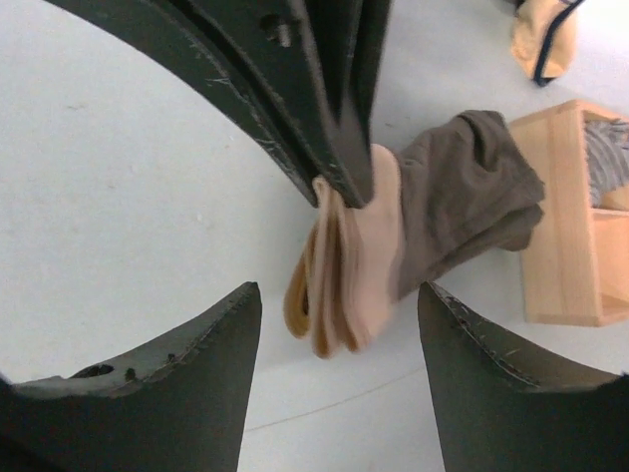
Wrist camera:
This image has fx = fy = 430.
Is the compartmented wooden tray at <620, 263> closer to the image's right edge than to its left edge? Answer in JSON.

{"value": "yes"}

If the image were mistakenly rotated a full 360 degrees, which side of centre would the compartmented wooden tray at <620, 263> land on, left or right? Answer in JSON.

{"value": "right"}

